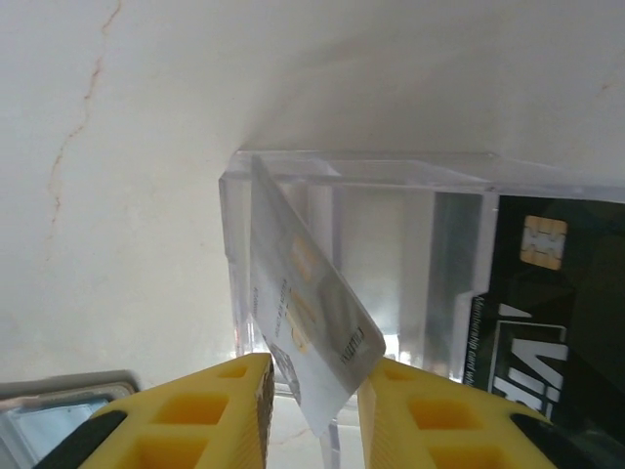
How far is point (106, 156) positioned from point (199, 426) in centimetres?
13.9

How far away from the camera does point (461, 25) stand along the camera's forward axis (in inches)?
4.67

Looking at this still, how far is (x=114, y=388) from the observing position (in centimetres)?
19.7

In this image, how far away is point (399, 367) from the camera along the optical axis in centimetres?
8.2

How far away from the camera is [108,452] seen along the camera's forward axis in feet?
0.177

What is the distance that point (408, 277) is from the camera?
0.473 ft

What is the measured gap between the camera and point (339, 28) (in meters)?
0.128

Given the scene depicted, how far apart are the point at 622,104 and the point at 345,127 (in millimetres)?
84

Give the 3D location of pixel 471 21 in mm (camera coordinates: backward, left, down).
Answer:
(-118, -50, -66)

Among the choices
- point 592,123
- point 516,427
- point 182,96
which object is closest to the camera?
point 516,427

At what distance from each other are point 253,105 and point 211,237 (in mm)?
57

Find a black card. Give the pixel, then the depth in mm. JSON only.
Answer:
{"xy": [547, 321], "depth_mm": 82}

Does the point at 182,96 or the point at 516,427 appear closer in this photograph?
the point at 516,427

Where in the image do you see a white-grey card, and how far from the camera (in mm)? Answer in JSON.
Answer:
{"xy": [303, 292], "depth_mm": 95}

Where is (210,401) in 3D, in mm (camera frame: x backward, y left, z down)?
(-71, 19, 31)

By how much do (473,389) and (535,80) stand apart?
0.319 ft

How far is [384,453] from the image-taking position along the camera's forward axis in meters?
0.067

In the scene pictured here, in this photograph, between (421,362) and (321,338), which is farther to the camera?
(421,362)

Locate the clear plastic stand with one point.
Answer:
(391, 243)

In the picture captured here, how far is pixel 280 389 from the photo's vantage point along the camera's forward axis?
0.172 m
